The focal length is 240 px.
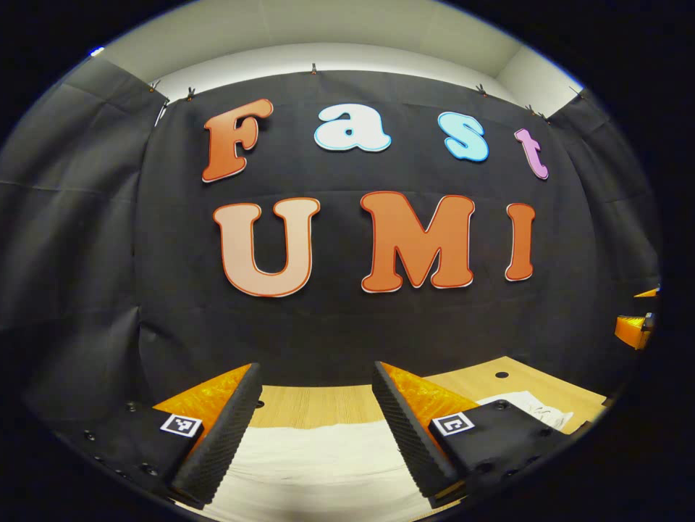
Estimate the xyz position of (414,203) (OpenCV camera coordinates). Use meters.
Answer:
(0.201, -0.190, 0.644)

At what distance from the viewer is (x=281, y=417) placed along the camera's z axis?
511 millimetres

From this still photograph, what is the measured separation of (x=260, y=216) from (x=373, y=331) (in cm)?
52.2

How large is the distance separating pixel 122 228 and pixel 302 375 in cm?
83.6

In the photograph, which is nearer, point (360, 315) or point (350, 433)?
point (350, 433)

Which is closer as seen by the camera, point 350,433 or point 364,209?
point 350,433

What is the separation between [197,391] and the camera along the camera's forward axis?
85 mm

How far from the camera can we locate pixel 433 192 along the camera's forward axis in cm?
64.9

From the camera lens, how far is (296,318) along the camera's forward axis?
0.667 metres

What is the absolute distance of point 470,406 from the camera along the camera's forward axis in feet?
0.253

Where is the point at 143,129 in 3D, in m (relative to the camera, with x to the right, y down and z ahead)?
(-0.756, -0.602, 0.483)

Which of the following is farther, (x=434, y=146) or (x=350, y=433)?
(x=434, y=146)

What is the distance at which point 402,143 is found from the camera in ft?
2.105

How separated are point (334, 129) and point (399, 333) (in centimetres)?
75.6

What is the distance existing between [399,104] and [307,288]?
2.576ft

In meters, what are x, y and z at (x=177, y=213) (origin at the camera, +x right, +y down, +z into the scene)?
(-0.541, -0.181, 0.587)

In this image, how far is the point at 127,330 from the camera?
0.456 meters

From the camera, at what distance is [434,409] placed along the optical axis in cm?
8.1

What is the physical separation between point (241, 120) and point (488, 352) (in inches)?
52.53

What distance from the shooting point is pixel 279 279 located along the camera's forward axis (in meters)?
0.643

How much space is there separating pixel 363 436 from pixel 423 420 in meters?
0.547
